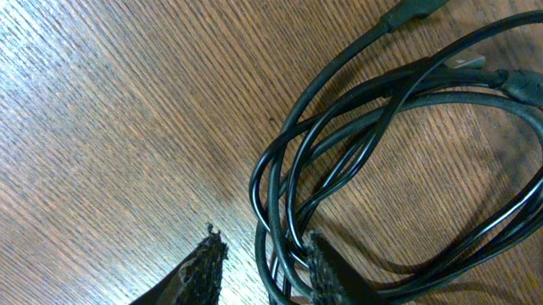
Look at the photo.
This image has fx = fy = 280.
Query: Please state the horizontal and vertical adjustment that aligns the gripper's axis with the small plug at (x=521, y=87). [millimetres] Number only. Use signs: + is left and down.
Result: -90, -50
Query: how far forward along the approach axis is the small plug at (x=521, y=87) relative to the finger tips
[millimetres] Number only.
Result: 27
